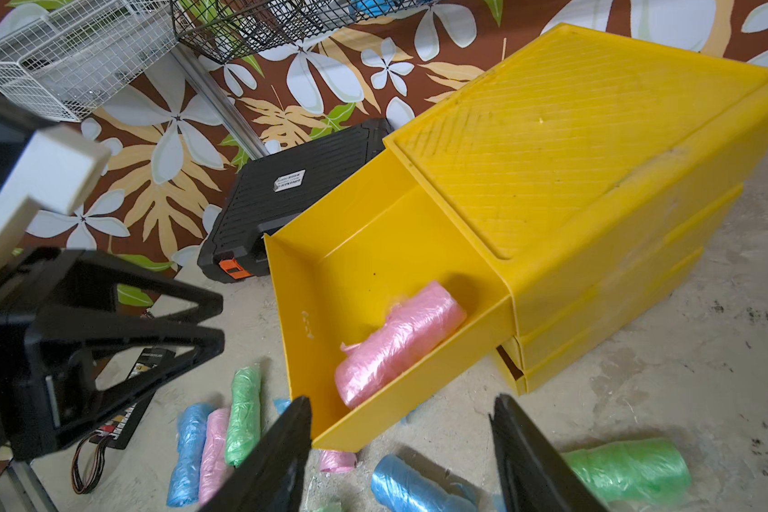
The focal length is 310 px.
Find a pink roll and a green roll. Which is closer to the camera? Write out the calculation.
Pink roll: pixel (427, 317), depth ≈ 21.4 cm
Green roll: pixel (242, 437), depth ≈ 37.4 cm
Comparison: 21.4 < 37.4
Answer: pink roll
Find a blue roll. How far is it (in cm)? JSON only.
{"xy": [194, 418], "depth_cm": 41.6}
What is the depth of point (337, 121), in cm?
69.4
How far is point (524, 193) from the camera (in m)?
0.198
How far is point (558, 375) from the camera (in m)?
0.327
